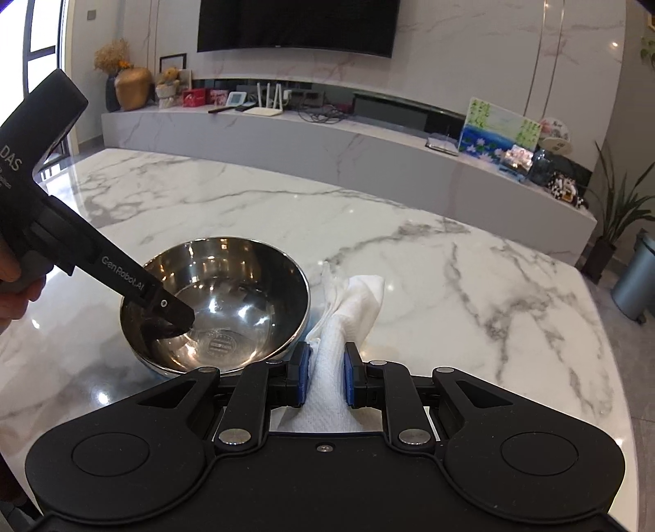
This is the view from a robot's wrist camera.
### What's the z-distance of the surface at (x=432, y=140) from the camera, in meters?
Close to 1.329m.

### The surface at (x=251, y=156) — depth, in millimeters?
1512mm.

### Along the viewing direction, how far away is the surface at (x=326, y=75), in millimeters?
It's roughly 1359mm from the lens.

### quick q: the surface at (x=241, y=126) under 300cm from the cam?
yes

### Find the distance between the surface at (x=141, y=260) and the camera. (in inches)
I'd estimate 12.0in.

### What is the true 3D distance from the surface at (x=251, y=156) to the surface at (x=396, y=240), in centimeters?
About 135.1cm apart.

